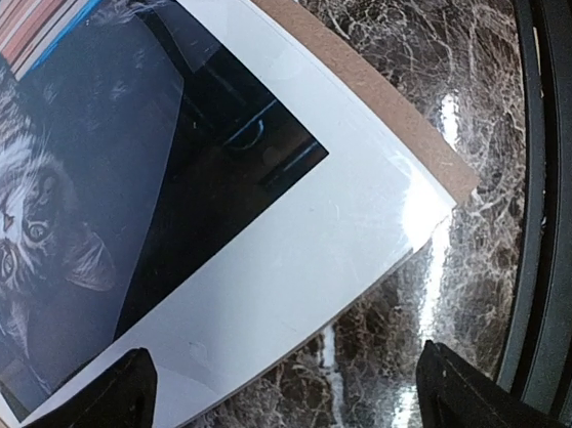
With 4 cm more along my pointing direction, would I still be short of the grey cat?
Yes.
Left or right: where is the grey cat relative to the jaws?
Left, no doubt.
